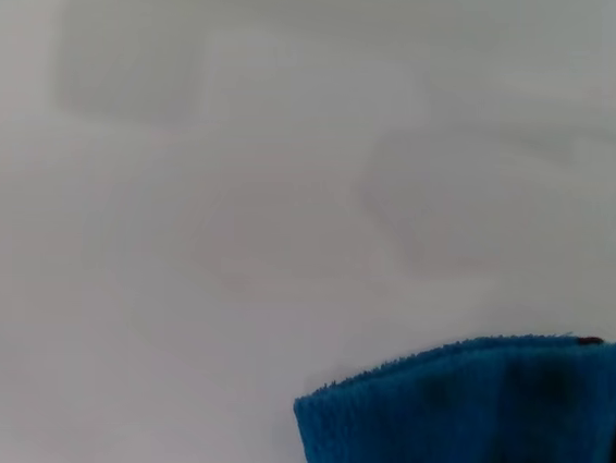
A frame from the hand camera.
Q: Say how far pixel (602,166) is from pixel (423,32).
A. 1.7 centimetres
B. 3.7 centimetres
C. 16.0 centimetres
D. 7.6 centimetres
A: D.
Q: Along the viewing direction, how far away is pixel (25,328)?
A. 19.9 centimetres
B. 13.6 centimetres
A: A.
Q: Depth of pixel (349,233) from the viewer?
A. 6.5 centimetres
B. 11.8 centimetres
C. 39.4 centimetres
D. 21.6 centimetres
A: D.
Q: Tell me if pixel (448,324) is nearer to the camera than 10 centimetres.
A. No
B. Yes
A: A.
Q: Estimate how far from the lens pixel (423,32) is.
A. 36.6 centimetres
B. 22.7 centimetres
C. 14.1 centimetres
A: B.
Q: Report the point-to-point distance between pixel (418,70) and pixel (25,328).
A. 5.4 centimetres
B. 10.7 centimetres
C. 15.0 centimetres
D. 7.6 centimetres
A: C.
